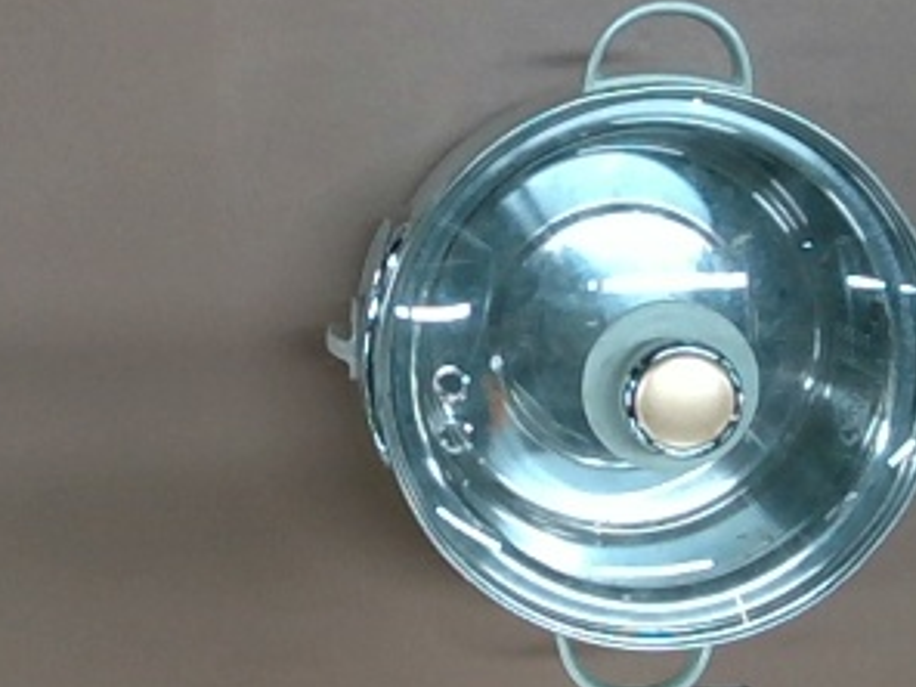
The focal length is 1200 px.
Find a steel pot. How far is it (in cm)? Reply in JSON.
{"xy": [663, 366], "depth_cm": 45.0}
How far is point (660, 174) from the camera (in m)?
0.58
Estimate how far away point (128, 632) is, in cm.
65.1
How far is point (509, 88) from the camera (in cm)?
62.0
